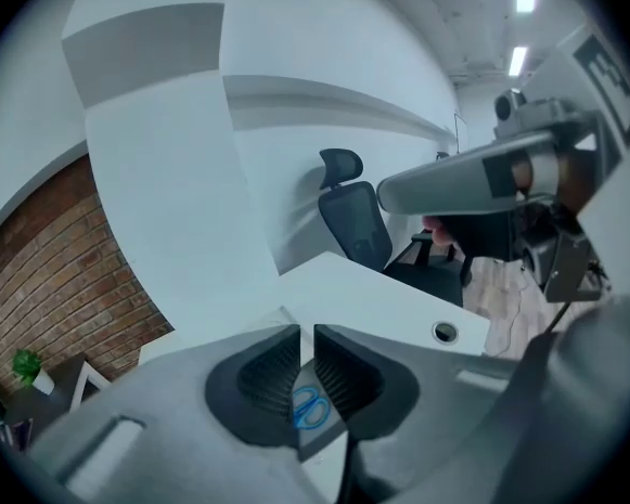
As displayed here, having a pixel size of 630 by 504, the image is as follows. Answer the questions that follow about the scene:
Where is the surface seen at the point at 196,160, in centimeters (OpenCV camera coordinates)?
(-31.9, -24.7, 34.7)

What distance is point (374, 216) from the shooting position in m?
0.929

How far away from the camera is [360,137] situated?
35.92 inches

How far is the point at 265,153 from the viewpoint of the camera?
2.025ft

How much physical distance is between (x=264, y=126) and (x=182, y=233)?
0.547m

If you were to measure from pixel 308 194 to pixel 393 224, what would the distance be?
98.5 centimetres

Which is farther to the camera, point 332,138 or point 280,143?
point 332,138

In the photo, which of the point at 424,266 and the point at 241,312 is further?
the point at 424,266

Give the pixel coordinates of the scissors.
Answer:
(310, 409)

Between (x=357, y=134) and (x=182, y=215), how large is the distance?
3.436 ft

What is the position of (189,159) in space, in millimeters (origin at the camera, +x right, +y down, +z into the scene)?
(-336, -246, 334)

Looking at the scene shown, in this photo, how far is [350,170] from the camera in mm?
819

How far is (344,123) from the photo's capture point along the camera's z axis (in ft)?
2.640

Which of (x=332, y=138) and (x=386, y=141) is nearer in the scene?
(x=332, y=138)

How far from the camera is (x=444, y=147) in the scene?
6.750 ft

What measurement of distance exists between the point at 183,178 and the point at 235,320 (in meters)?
0.447

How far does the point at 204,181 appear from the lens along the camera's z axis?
1.236ft

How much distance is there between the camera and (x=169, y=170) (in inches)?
12.26
